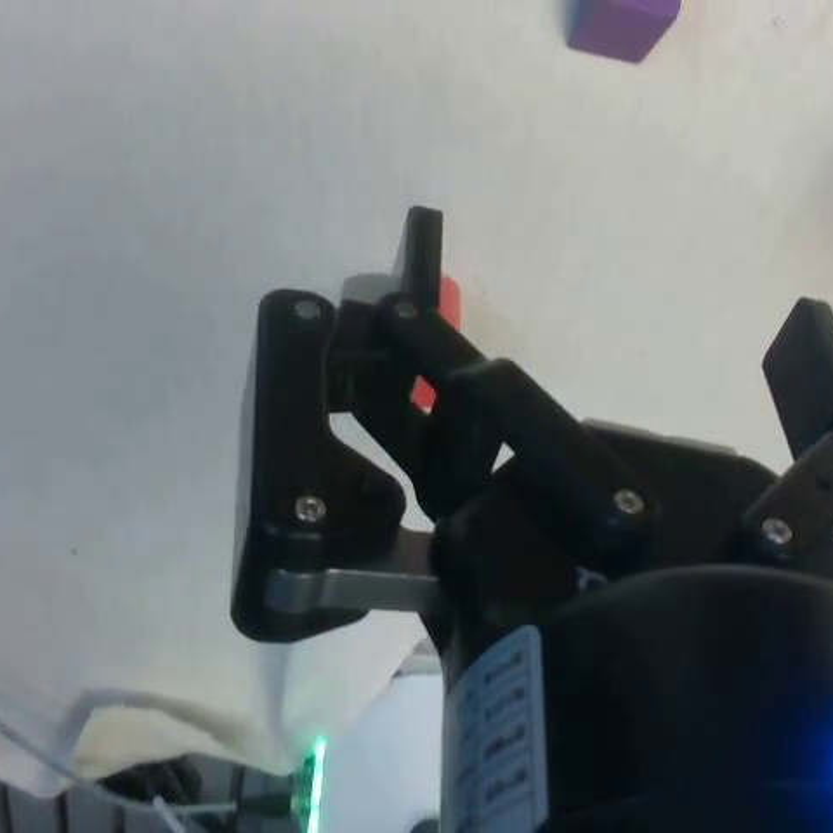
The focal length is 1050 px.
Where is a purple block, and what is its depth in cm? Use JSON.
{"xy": [622, 30], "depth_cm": 37.3}
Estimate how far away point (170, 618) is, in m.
0.614
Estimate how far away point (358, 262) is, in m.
0.457
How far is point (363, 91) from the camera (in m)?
0.406
